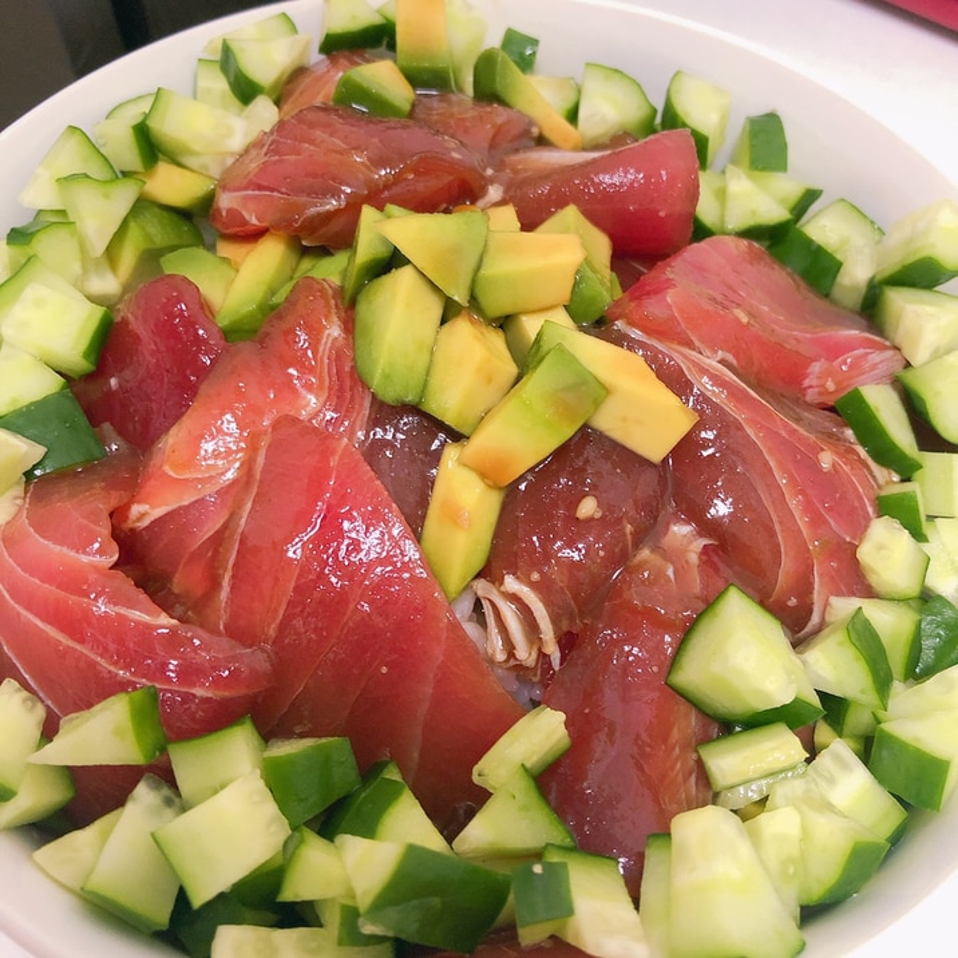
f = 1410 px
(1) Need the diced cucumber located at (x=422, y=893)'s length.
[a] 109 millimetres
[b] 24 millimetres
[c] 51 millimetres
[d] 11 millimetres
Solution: b
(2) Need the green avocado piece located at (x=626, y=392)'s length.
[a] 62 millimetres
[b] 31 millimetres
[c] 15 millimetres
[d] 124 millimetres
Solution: b
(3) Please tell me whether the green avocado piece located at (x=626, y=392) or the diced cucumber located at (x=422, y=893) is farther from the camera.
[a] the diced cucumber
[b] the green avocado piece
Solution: b
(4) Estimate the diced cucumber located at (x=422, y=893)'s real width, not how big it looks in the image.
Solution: 14 millimetres
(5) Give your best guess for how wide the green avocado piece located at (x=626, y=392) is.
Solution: 14 millimetres
